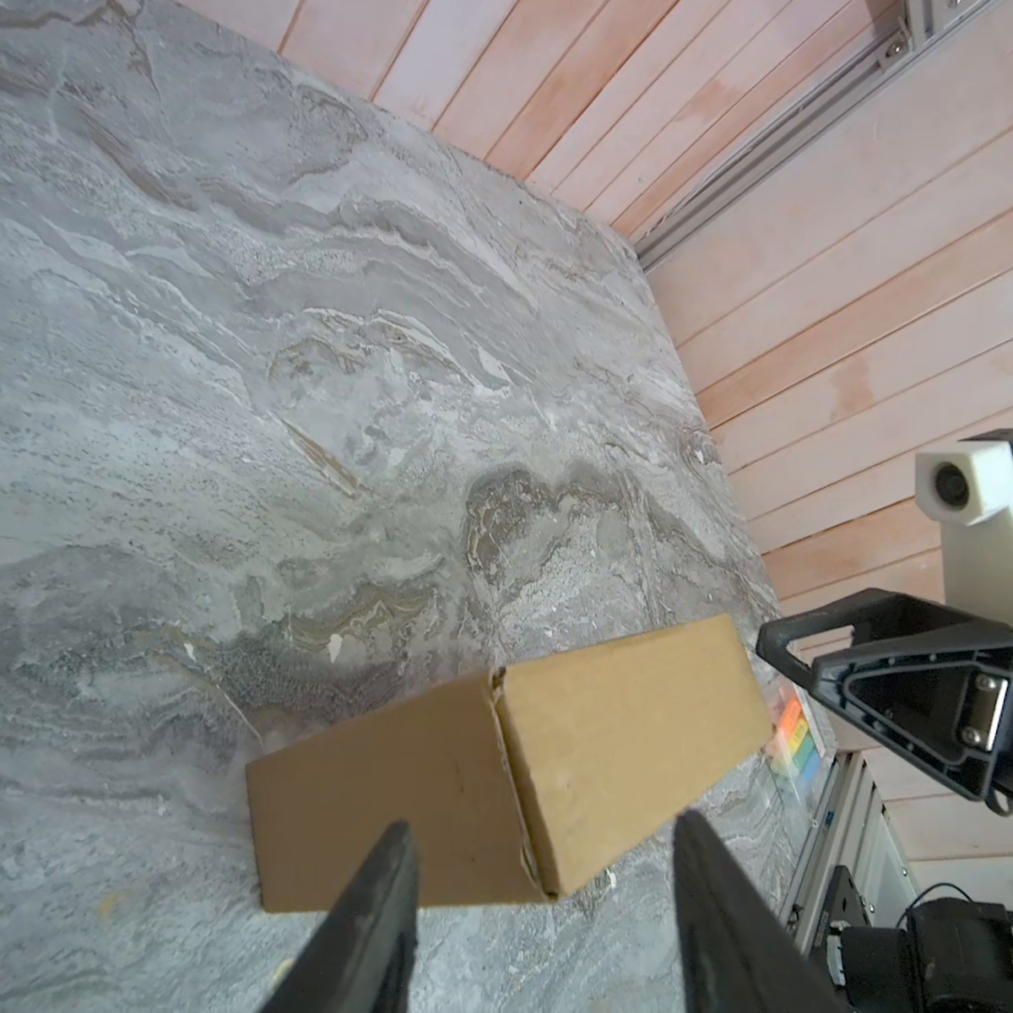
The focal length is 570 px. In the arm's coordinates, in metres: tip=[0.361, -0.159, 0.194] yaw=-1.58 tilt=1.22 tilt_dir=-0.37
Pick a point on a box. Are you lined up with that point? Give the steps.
Box: at (497, 771)
Going straight down, the gripper lands at: (190, 890)
Offset right in the picture ≈ 0.015 m
Offset up in the picture ≈ 0.017 m
Picture right, in the arm's axes = (cos(yaw), sin(yaw)) = (cos(-1.58), sin(-1.58)) = (-0.009, -1.000)
Picture up, in the arm's axes = (-sin(yaw), cos(yaw)) = (1.000, -0.009)
Move = offset right × picture right + offset up × picture up = 0.015 × (-0.009, -1.000) + 0.017 × (1.000, -0.009) = (0.017, -0.015) m
New position = tip + move = (0.361, -0.159) + (0.017, -0.015) = (0.378, -0.174) m
Length of the move = √(0.017² + (-0.015)²) = 0.023 m
Lined up (within 0.02 m)? 0.023 ≥ 0.02, so no
